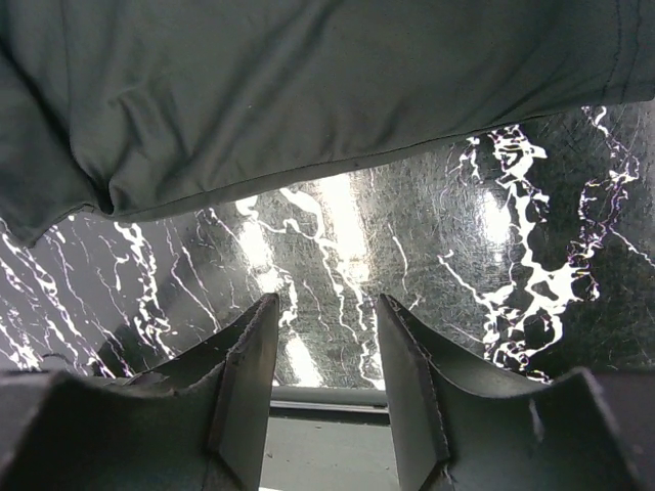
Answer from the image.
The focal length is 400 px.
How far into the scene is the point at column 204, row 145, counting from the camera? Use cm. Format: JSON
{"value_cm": 27.8}
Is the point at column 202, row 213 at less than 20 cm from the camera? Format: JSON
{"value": false}
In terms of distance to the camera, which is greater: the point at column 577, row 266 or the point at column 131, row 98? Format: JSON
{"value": "point at column 131, row 98"}
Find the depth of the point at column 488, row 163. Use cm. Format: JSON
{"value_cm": 22.6}
